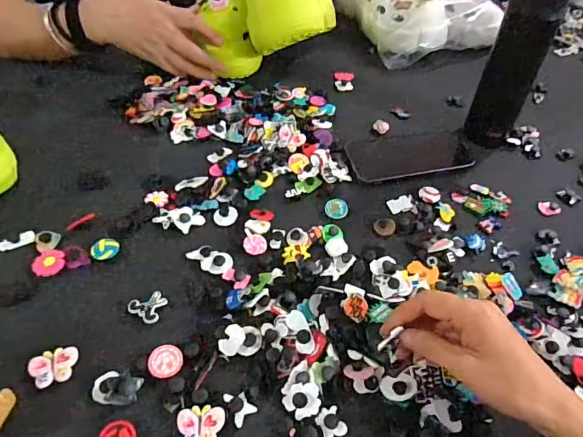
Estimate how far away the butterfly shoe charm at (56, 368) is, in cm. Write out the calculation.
Opposite edges: (27, 374), (79, 355)
Real span across the line of sight ≈ 4.4 cm
Apparent span = √((79 - 27)² + (374 - 355)²) = 55 px
Focal length ≈ 440 px
Distance from the camera = focal length × real span / apparent span = 440 × 4.4 / 55 = 35.2 cm
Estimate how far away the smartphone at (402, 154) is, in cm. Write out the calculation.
Opposite edges: (349, 166), (471, 146)
Real span across the line of sight ≈ 16.3 cm
Apparent span = √((471 - 349)² + (166 - 146)²) = 124 px
Distance from the camera = focal length × real span / apparent span = 440 × 16.3 / 124 = 57.8 cm
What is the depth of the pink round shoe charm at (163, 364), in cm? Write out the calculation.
Opposite edges: (146, 361), (183, 361)
Real span across the line of sight ≈ 3.1 cm
Apparent span = 183 - 146 = 37 px
Distance from the camera = focal length × real span / apparent span = 440 × 3.1 / 37 = 36.9 cm
